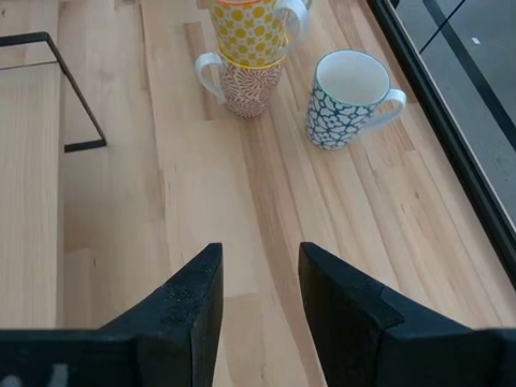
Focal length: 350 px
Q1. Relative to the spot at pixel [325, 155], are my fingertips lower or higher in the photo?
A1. Lower.

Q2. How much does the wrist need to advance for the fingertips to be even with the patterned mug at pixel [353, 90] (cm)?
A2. Approximately 34 cm.

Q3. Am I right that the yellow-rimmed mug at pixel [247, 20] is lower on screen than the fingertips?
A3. No.

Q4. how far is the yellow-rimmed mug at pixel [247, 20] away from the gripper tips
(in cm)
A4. Approximately 31 cm.

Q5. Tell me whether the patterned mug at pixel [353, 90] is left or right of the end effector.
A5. Right.

